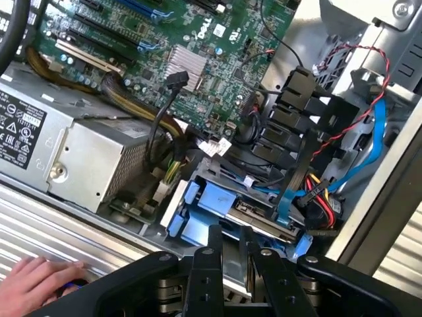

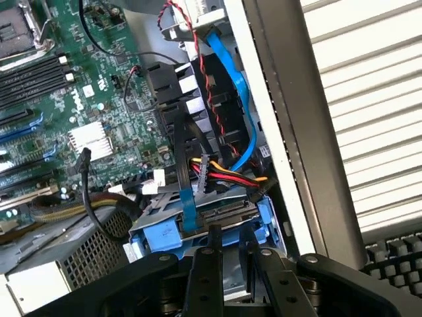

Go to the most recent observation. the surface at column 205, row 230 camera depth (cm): 20.9
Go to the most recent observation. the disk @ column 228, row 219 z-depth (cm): 20.6
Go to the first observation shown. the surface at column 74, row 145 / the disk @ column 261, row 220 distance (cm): 16.6
